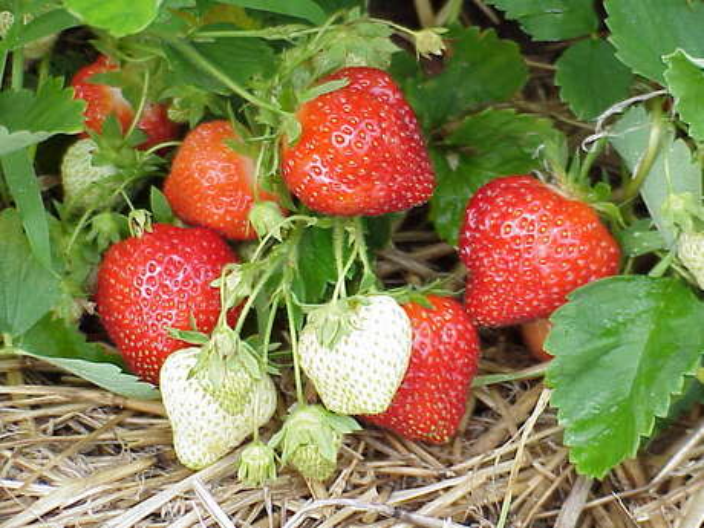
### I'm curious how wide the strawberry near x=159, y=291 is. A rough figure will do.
0.04 m

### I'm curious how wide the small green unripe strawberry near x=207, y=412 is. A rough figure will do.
0.03 m

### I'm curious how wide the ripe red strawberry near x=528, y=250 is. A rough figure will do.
0.03 m

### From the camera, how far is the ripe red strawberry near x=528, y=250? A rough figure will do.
0.46 m

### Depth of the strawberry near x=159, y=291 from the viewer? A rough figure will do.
0.47 m

